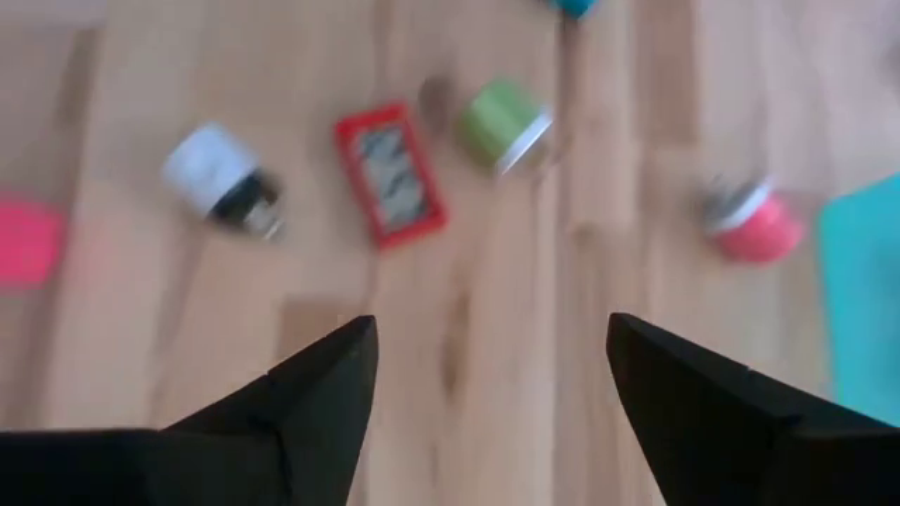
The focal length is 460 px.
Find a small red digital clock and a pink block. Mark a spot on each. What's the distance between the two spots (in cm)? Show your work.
Small red digital clock: pixel (388, 169), depth ≈ 21.4 cm
Pink block: pixel (30, 219), depth ≈ 18.0 cm
Offset in the image plane ≈ 14.1 cm
Depth offset = 21.4 - 18.0 = 3.4 cm
Distance = sqrt(offset in the image plane^2 + depth offset^2) = sqrt(14.1^2 + 3.4^2) = 14.5 cm
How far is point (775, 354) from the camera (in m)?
0.252
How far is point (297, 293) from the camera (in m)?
0.212
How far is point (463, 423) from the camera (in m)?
0.219
